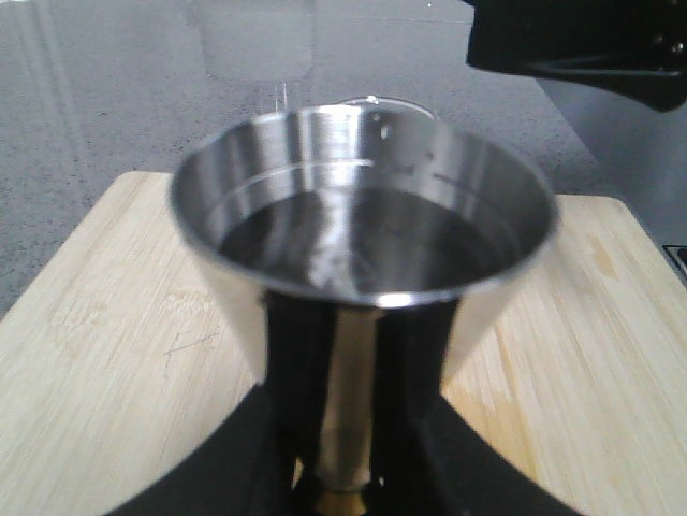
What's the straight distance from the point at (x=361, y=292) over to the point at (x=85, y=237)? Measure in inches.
About 7.9 inches.
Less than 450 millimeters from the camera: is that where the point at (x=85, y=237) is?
Yes.
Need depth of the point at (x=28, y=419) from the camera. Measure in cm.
About 16.6 centimeters.
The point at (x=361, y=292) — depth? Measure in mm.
About 85 millimeters.
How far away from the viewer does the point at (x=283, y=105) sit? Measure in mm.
About 436 millimeters.
